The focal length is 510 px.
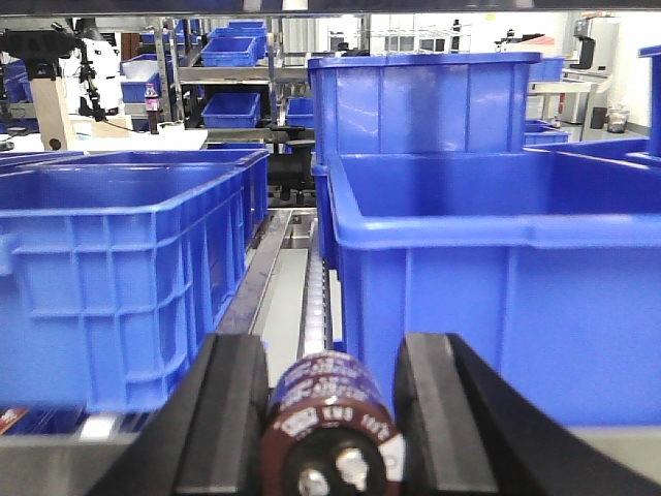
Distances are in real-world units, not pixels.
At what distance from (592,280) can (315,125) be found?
575 mm

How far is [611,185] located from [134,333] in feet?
1.791

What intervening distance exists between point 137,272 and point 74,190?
467 mm

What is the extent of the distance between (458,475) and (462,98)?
774 millimetres

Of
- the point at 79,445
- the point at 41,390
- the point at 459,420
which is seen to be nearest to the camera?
the point at 459,420

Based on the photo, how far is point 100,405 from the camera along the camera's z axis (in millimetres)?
416

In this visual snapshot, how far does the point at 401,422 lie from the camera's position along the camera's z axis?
0.101 meters

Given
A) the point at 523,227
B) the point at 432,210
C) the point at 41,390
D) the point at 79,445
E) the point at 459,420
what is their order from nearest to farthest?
1. the point at 459,420
2. the point at 523,227
3. the point at 79,445
4. the point at 41,390
5. the point at 432,210

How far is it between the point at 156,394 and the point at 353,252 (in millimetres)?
209

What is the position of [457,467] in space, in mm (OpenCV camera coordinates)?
(19, 35, 75)

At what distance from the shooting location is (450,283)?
0.335 meters

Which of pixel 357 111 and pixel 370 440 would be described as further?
pixel 357 111

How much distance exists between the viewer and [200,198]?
0.473 m

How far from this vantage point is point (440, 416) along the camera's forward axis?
8.6 cm

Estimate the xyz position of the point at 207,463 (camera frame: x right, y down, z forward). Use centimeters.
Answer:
(-1.8, 3.4, 7.5)

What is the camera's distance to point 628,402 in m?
0.374

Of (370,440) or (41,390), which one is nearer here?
(370,440)

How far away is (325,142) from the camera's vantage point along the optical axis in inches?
32.13

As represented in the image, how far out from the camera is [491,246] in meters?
0.322

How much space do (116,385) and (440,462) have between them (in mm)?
394

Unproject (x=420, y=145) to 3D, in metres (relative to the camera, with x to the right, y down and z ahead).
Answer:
(0.147, -0.137, 0.804)

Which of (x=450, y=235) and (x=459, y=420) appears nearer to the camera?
(x=459, y=420)

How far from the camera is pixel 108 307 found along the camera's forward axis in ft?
1.283
